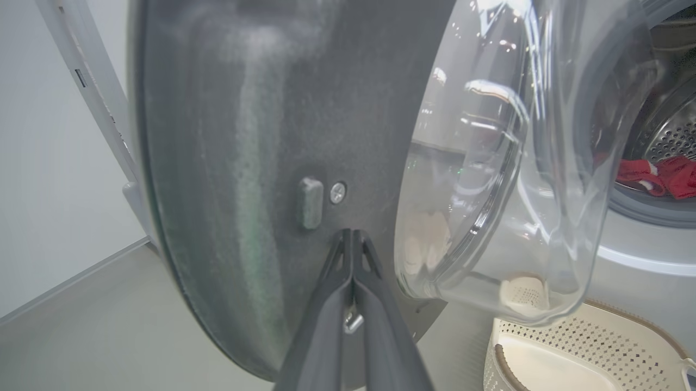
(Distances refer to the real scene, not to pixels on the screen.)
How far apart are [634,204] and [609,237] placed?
6.5 cm

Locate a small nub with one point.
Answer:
(311,202)

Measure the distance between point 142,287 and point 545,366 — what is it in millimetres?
859

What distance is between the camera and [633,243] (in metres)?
0.378

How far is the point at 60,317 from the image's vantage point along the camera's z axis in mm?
566

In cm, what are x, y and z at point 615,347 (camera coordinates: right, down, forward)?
(45.2, 25.9, 41.3)

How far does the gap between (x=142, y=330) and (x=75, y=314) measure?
19.1 centimetres

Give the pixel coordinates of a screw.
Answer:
(337, 193)

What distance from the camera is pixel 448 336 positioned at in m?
0.507

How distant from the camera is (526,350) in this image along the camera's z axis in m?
0.473

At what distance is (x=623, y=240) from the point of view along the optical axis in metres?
0.384

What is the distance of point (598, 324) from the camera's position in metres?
0.418

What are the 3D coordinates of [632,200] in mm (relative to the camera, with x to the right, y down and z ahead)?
(408, 12, 355)

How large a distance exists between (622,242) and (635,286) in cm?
7.7

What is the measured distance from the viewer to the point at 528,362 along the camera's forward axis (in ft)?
1.502

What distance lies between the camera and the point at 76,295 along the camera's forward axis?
61.5 centimetres
